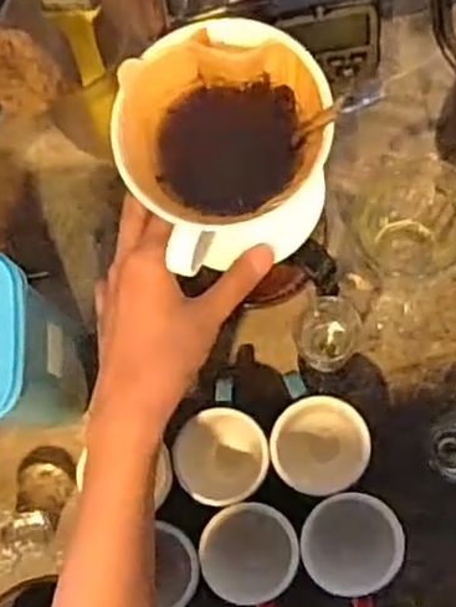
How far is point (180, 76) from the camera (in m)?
0.394
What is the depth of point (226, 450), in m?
0.513
